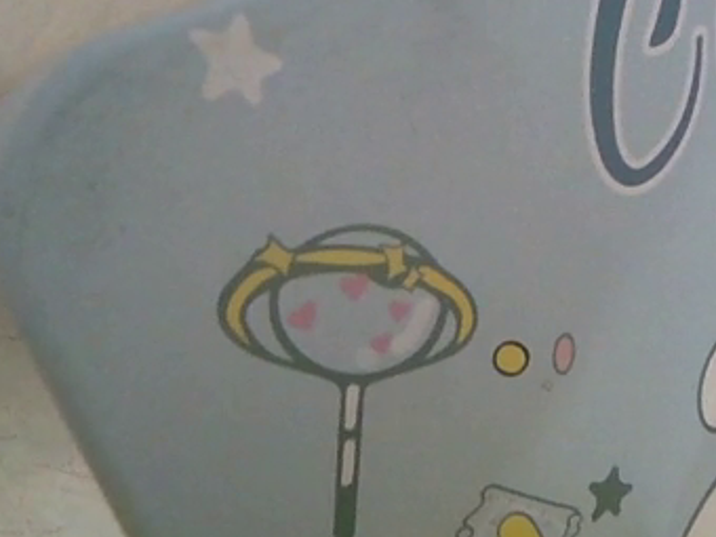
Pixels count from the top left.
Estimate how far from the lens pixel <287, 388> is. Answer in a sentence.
The camera is separated from pixel <287, 388> by 2.6 inches.

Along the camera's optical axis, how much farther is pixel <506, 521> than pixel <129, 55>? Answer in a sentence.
The camera's distance to pixel <506, 521> is greater than its distance to pixel <129, 55> by 0.8 inches.

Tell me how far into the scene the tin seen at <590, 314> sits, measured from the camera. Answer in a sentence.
The tin seen at <590, 314> has a depth from the camera of 3.1 inches.

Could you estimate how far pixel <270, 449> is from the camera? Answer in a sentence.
Pixel <270, 449> appears at a camera distance of 2.6 inches.

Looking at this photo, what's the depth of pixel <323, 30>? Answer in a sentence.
The distance between the camera and pixel <323, 30> comes out to 2.4 inches.

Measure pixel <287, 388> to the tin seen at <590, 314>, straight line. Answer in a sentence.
The estimated distance from the tin seen at <590, 314> to pixel <287, 388> is 1.2 inches.

